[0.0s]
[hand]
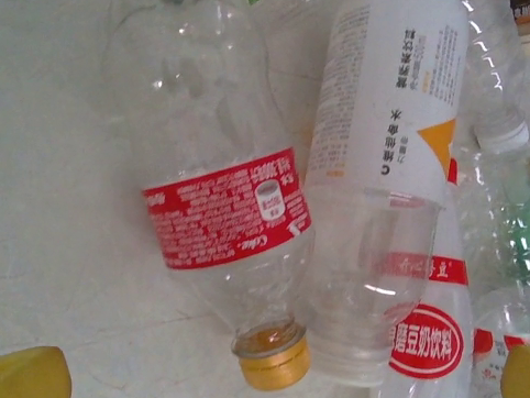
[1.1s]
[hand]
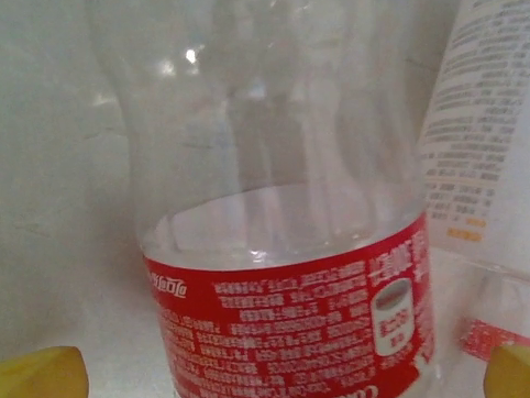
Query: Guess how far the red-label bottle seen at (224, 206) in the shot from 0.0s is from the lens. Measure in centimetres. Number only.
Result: 14.4
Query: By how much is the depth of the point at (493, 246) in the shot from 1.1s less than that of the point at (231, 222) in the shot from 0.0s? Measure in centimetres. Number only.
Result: 3.8
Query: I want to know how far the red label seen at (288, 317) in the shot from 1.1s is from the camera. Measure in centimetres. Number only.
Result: 6.8
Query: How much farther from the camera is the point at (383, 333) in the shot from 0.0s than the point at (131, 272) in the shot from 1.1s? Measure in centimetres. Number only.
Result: 8.6
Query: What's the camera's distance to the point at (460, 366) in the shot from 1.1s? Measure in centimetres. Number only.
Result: 18.1
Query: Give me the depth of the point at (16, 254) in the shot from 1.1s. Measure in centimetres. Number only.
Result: 9.9
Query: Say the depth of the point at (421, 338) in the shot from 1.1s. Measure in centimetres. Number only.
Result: 8.0
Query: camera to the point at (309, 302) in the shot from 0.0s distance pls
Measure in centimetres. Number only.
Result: 19.5
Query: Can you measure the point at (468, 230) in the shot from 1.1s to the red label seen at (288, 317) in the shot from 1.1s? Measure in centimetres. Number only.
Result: 6.7
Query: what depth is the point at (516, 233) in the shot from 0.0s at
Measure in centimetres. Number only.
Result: 31.2
